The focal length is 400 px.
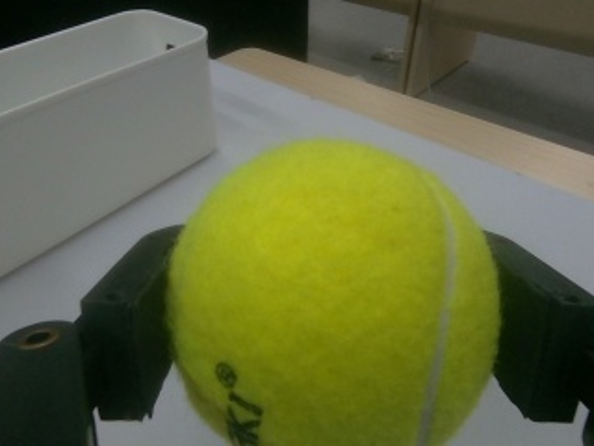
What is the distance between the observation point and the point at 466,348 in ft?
0.22

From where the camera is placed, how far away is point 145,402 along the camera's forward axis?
0.07 metres

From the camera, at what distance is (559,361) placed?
0.229 feet

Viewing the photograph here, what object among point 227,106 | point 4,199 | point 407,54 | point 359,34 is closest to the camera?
point 4,199

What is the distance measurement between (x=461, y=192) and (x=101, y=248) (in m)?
0.25

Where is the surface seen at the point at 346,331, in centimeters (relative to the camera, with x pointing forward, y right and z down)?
(6.1, 0.7, 1.6)

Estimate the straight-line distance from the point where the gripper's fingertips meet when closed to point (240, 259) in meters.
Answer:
0.05

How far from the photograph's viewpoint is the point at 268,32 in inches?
55.61

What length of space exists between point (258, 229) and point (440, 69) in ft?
6.60

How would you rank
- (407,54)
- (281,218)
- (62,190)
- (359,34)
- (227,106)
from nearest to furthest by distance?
(281,218), (62,190), (227,106), (407,54), (359,34)

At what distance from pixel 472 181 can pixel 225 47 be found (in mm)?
1354

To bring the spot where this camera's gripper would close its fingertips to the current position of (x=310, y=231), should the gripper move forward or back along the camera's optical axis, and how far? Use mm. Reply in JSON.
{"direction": "back", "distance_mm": 48}

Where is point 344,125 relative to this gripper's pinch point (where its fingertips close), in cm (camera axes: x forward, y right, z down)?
(25.3, 3.7, -9.5)

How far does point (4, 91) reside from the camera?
272 mm

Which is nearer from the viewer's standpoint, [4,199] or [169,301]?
[169,301]

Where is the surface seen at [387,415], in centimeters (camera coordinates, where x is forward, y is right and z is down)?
(6.4, 1.4, 3.0)

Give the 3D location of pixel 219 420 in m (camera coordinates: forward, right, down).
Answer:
(0.069, -0.013, 0.034)

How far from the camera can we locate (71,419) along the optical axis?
1.84 inches

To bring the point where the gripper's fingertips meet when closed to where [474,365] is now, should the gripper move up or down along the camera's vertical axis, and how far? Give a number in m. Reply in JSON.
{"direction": "down", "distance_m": 0.018}

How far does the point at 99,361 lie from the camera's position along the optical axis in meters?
0.07

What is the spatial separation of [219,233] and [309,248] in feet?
0.05

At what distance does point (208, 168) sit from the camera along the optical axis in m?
0.32

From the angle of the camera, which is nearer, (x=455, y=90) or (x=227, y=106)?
(x=227, y=106)

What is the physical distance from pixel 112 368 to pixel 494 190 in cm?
29.4

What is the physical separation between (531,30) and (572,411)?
1661mm

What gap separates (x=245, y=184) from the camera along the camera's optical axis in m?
0.07

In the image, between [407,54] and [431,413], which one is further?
[407,54]
